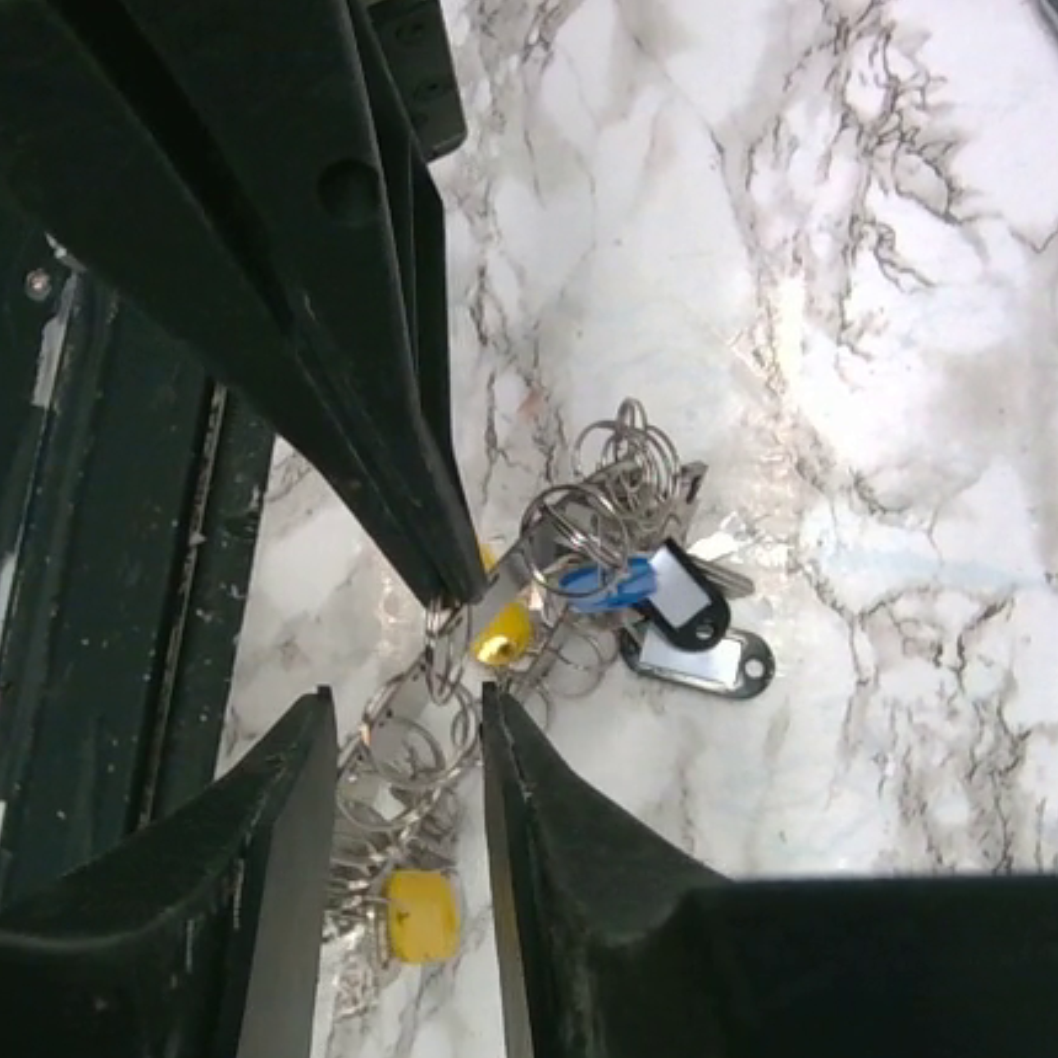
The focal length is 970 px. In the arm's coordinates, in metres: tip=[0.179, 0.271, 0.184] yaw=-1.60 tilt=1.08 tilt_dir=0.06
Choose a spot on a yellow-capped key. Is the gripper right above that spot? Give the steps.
Yellow-capped key: at (421, 901)
Spot straight below the gripper: (514, 750)
Error right in the image ≈ -0.030 m
Error up in the image ≈ -0.047 m
Image right, in the arm's axes = (cos(yaw), sin(yaw)) = (cos(-1.60), sin(-1.60)) = (-0.029, -1.000)
Image up, in the arm's axes = (-sin(yaw), cos(yaw)) = (1.000, -0.029)
Move = error right * image right + error up * image up = -0.030 * (-0.029, -1.000) + (-0.047) * (1.000, -0.029) = (-0.046, 0.031) m
Goal = tip + move = (0.179, 0.271) + (-0.046, 0.031) = (0.133, 0.302) m
Length of the move = sqrt((-0.046)^2 + 0.031^2) = 0.055 m
Lined up (within 0.02 m)? 0.055 >= 0.02, so no
